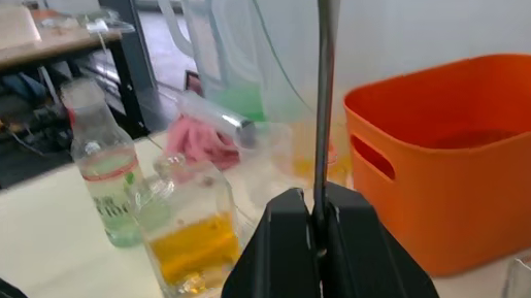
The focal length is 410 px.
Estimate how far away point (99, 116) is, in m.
0.427
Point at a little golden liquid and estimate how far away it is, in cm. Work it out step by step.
Location: (196, 255)
Edges: (160, 271), (237, 243)
Size in the image = √((237 - 160)² + (271 - 243)²) = 82 px
True size ≈ 7.9 cm
Depth = focal length × true size / size in the image = 410 × 7.9 / 82 = 39.5 cm
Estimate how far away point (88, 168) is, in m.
0.437
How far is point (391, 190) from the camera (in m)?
0.381
